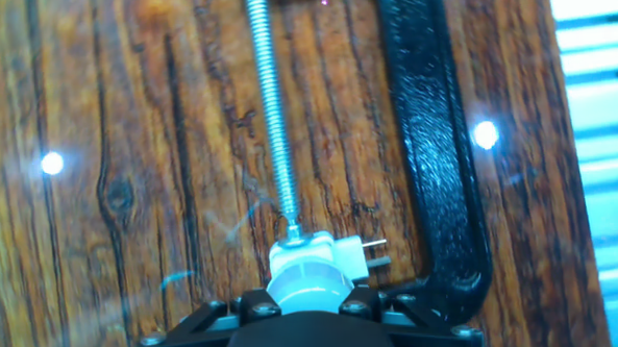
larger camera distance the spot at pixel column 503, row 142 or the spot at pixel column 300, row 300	the spot at pixel column 503, row 142
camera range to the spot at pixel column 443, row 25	12.4 inches
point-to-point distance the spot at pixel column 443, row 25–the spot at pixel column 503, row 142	3.6 inches
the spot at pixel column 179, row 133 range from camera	13.1 inches
